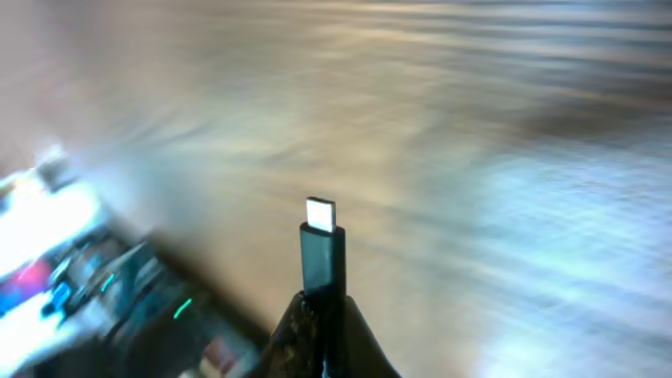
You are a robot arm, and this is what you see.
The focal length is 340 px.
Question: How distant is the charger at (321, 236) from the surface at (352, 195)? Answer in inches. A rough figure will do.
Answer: around 3 inches

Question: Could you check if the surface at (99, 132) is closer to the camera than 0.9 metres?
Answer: yes

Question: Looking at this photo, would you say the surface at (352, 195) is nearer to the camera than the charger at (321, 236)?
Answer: no

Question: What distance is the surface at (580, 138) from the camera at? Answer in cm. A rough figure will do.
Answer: around 9 centimetres

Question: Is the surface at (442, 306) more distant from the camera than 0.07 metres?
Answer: yes

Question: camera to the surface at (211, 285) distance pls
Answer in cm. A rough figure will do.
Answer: around 36 centimetres

